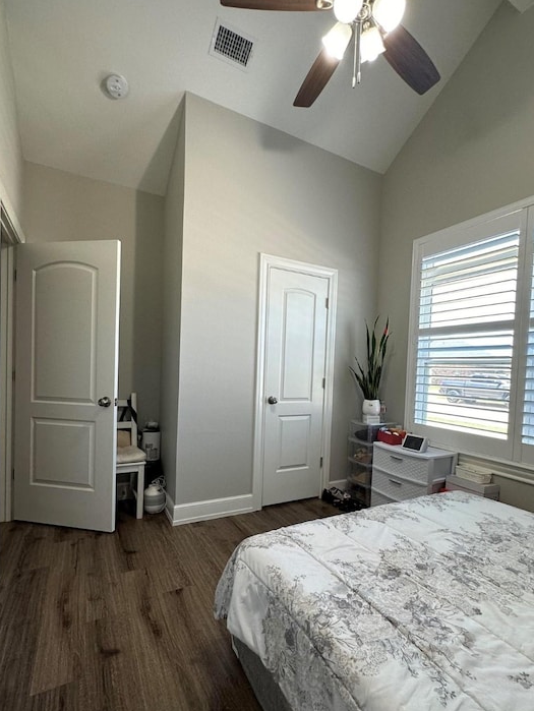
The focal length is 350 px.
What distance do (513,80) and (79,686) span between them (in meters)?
4.01

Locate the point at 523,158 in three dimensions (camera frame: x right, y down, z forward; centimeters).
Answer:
(165, -125, 232)

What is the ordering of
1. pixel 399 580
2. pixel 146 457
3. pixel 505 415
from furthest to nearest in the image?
pixel 146 457 → pixel 505 415 → pixel 399 580

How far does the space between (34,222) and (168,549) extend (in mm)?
2779

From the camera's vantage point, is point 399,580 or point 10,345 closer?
point 399,580

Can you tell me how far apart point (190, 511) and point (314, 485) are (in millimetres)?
1172

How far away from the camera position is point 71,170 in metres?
3.11

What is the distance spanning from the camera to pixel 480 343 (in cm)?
244

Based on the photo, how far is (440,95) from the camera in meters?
2.93

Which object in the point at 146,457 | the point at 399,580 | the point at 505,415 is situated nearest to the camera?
the point at 399,580

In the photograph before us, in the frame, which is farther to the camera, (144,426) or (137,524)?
(144,426)

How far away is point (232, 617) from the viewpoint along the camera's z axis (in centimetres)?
113

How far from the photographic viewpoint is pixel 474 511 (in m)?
1.57

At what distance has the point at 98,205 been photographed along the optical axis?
126 inches

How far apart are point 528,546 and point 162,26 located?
342 centimetres

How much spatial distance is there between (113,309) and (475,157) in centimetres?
282

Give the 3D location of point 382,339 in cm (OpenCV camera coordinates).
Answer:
(106, -13, 316)

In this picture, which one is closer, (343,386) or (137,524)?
(137,524)

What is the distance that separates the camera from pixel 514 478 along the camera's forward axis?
84.0 inches

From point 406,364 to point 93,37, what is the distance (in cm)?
318

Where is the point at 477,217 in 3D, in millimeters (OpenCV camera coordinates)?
(1516, -975, 2558)

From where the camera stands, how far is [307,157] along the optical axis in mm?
3152

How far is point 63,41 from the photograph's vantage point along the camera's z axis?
239cm
